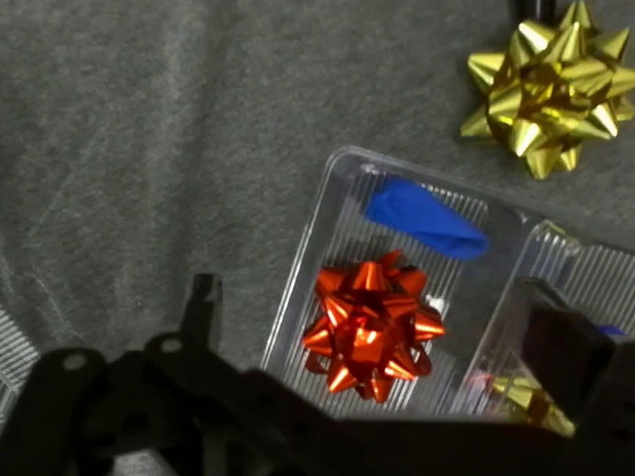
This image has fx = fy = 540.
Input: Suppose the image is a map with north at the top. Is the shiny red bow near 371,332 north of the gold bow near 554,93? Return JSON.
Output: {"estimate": "no"}
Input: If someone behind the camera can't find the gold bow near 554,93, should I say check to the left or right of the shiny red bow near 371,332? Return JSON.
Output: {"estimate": "right"}
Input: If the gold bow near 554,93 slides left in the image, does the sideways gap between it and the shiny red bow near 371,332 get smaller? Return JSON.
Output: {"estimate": "yes"}
